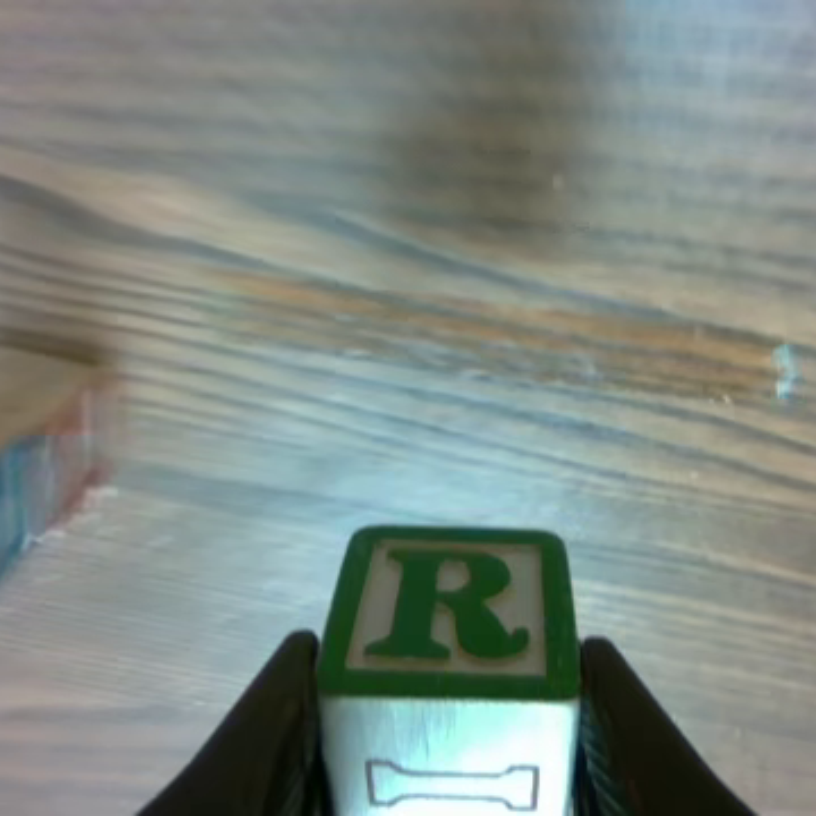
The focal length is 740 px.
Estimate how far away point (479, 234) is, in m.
0.149
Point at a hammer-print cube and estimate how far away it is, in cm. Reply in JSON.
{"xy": [447, 653], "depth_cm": 8.3}
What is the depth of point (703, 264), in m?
0.149
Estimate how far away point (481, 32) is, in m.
0.131
